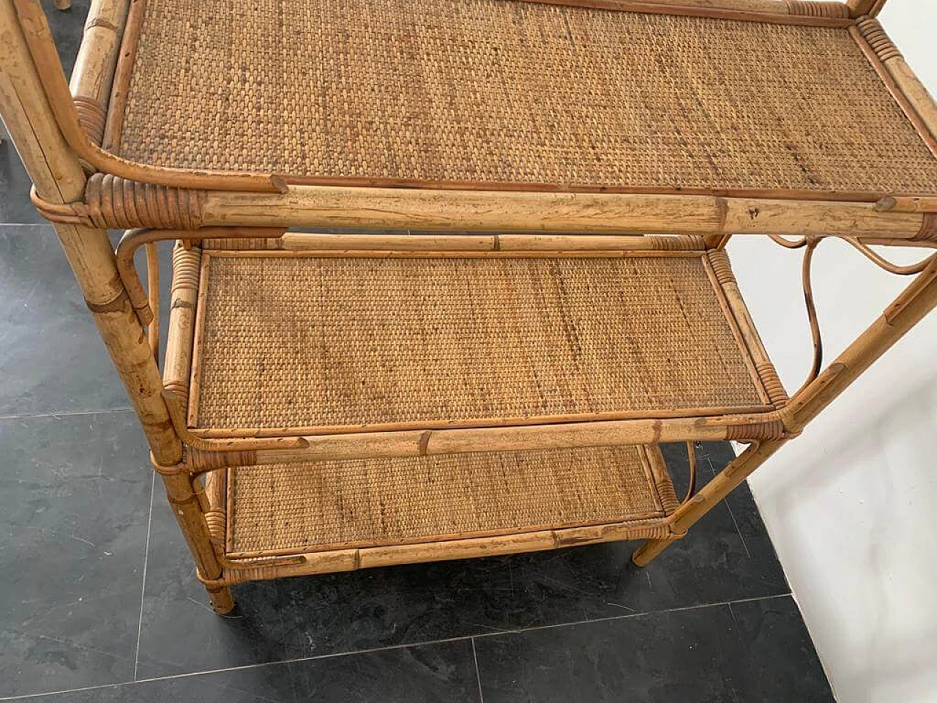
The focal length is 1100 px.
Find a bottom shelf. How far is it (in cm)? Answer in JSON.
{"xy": [451, 502], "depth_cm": 129.0}
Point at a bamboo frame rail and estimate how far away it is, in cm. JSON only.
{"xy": [553, 214], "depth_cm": 87.5}
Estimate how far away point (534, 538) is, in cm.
127.2
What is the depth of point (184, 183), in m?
0.815
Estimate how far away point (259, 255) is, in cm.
119.5
